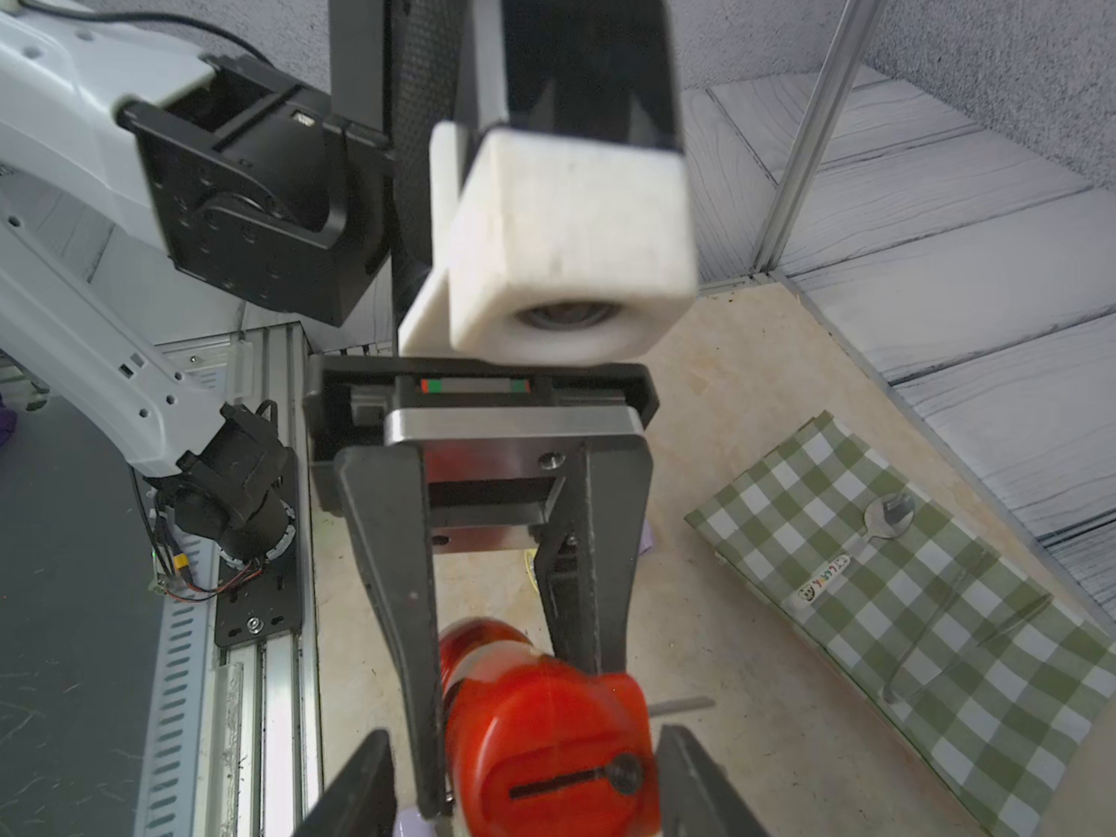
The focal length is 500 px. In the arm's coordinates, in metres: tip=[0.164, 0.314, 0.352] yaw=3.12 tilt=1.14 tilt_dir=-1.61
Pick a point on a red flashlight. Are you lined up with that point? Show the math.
Red flashlight: pixel (551, 787)
Where the gripper would land if it went straight down: (533, 739)
Gap right in the image: about 0.003 m
Gap up in the image: about -0.008 m
Image right, in the arm's axes = (cos(yaw), sin(yaw)) = (cos(3.12), sin(3.12)) = (-1.000, 0.022)
Image up, in the arm's axes = (-sin(yaw), cos(yaw)) = (-0.022, -1.000)
Move = gap right * image right + gap up * image up = 0.003 * (-1.000, 0.022) + (-0.008) * (-0.022, -1.000) = (-0.003, 0.008) m
New position = tip + move = (0.164, 0.314) + (-0.003, 0.008) = (0.161, 0.322) m
Length of the move = sqrt((-0.003)^2 + 0.008^2) = 0.009 m
Lined up (within 0.02 m)? 0.009 < 0.02, so yes
